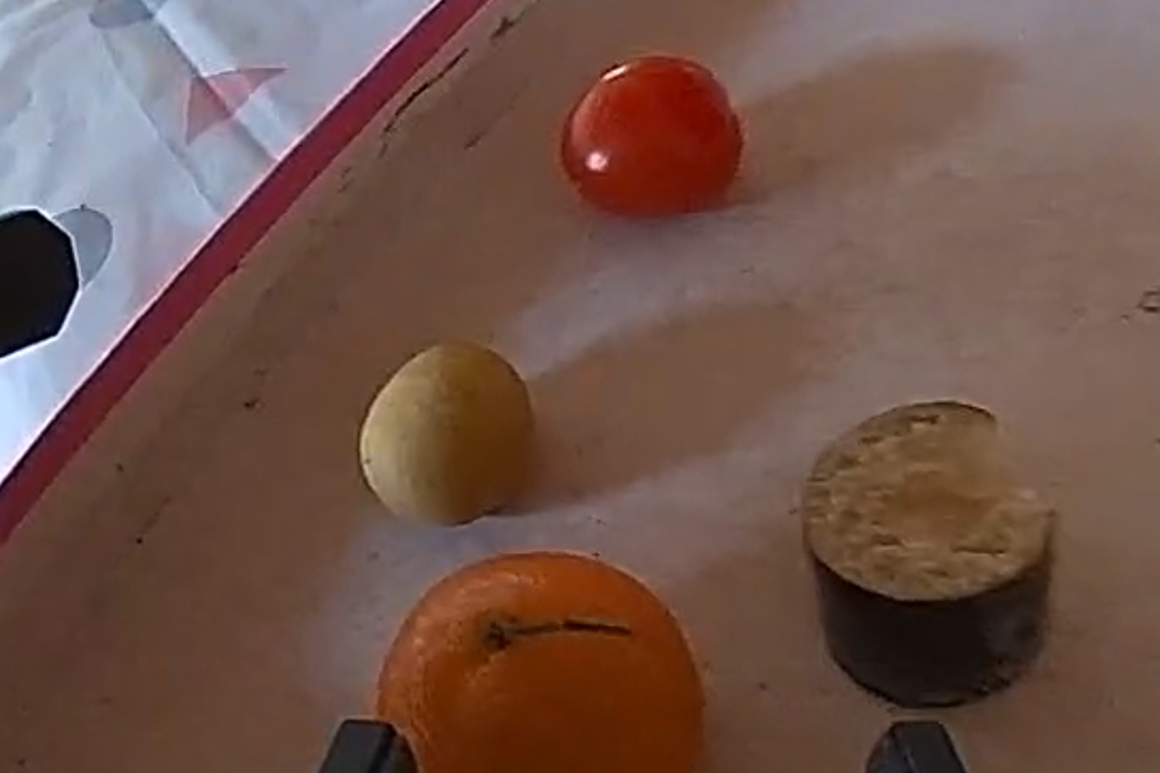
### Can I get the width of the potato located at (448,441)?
Somewhere near 2.6cm.

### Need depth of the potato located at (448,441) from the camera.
Roughly 19.2cm from the viewpoint.

